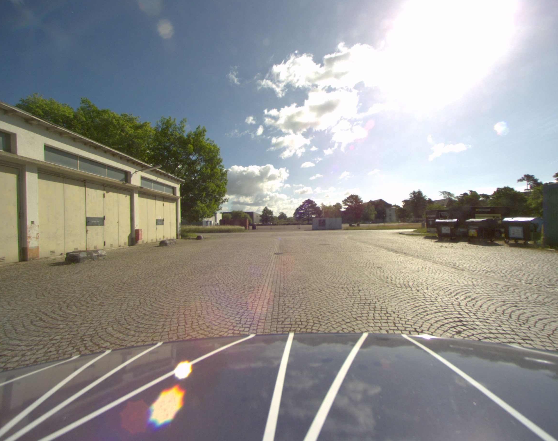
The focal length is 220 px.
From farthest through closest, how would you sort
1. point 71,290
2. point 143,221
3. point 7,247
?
1. point 143,221
2. point 7,247
3. point 71,290

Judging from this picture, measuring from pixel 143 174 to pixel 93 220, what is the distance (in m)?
5.08

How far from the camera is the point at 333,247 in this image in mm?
13584

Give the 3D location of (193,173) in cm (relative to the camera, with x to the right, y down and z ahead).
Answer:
(-906, -503, 2442)

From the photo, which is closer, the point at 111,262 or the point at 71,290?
the point at 71,290

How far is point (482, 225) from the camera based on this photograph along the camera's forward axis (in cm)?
1234

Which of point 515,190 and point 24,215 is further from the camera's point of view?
point 515,190

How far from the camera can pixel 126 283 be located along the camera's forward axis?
249 inches

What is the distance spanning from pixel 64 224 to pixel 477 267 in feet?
56.3

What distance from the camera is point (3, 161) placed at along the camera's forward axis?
836 centimetres

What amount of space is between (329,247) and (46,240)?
13673mm

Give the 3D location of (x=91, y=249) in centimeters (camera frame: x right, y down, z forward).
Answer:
(-965, 152, 1199)

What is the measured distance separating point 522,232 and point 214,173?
25041mm

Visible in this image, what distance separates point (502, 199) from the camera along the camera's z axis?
212 ft

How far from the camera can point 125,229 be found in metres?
14.5

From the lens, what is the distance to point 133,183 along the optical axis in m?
15.0

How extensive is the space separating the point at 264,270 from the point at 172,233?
49.3ft

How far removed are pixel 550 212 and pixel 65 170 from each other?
2267 centimetres

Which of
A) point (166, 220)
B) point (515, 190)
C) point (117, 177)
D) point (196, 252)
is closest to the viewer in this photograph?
point (196, 252)

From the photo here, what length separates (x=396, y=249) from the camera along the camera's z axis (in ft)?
41.1

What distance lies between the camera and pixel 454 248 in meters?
12.1

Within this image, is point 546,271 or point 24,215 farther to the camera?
point 24,215

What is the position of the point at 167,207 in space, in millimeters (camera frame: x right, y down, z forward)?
(-9410, -1107, 19382)
